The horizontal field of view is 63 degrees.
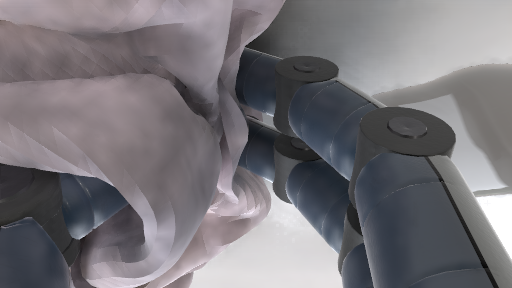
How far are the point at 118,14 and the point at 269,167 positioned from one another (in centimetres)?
5.9

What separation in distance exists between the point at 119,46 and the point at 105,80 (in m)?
0.016

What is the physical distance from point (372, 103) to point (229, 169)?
4.7cm

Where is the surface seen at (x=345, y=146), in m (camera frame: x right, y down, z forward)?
(0.018, 0.001, 0.083)

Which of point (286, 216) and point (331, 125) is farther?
point (286, 216)

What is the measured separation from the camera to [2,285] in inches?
2.40

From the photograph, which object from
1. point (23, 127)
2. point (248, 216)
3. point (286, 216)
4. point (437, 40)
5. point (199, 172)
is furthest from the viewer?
point (286, 216)

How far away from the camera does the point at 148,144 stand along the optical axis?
80 millimetres

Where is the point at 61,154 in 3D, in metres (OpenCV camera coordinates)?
(-0.034, 0.002, 0.073)

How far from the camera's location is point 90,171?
75 millimetres

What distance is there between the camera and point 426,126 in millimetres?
79

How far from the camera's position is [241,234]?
15.0 centimetres

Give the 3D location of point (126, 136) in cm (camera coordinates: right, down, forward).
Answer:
(-2.4, -0.1, 7.8)

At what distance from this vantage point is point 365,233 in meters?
0.068

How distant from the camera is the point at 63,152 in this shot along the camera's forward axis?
73mm

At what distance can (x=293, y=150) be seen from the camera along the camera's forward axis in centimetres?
11.4

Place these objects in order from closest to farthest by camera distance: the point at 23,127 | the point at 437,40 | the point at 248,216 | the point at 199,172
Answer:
the point at 23,127, the point at 199,172, the point at 437,40, the point at 248,216

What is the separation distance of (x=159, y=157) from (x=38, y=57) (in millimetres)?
39

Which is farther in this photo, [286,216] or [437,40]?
[286,216]

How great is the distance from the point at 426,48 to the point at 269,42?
0.049 metres

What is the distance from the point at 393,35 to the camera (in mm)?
125

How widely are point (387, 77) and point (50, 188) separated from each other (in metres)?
0.105

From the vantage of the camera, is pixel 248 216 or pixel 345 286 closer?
pixel 345 286
